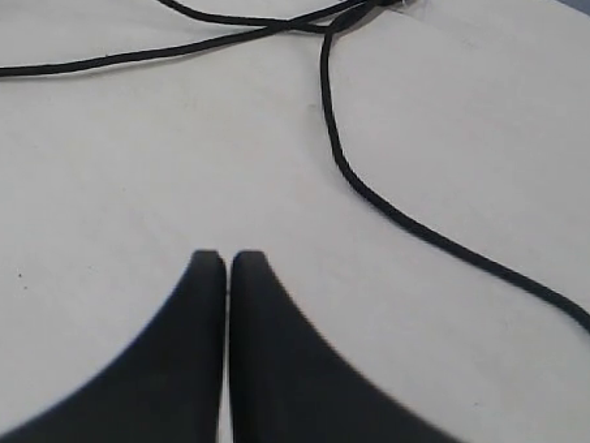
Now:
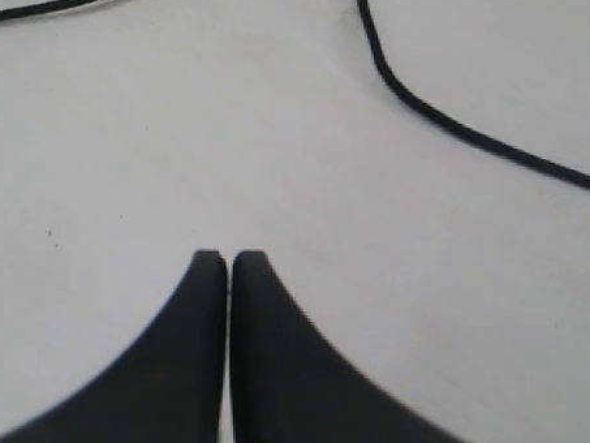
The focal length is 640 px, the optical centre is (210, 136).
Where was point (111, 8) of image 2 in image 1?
[100, 78]
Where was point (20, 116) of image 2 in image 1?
[2, 164]
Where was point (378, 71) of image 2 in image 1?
[336, 161]
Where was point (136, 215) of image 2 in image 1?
[100, 266]
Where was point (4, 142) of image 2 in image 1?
out of view
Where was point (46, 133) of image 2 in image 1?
[25, 182]
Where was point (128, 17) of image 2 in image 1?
[115, 88]
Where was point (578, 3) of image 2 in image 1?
[515, 124]
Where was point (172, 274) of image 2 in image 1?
[128, 324]
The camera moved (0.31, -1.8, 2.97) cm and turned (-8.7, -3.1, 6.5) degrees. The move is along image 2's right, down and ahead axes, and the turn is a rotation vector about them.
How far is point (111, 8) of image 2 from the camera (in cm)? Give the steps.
In image 1: (100, 78)
Lens distortion: small
Corrected for the turn = (100, 78) rotated by (8.7, 3.1, -6.5) degrees = (122, -10)
Parallax in y = -10 - 8 = -18 px
Pixels from centre = -10 - 136 = -146 px
Depth = (focal length * move down - pixels from centre * move ahead) / parallax = (640 * (-1.8) - (-146) * 2.97) / (-18) = (-1152 - (-433.62)) / (-18) = -718.38 / (-18) = 39.9 cm
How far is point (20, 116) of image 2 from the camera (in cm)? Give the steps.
In image 1: (2, 164)
Lens distortion: small
Corrected for the turn = (2, 164) rotated by (8.7, 3.1, -6.5) degrees = (38, 88)
Parallax in y = 88 - 116 = -28 px
Pixels from centre = 88 - 136 = -48 px
Depth = (focal length * move down - pixels from centre * move ahead) / parallax = (640 * (-1.8) - (-48) * 2.97) / (-28) = (-1152 - (-142.56)) / (-28) = -1009.44 / (-28) = 36.1 cm
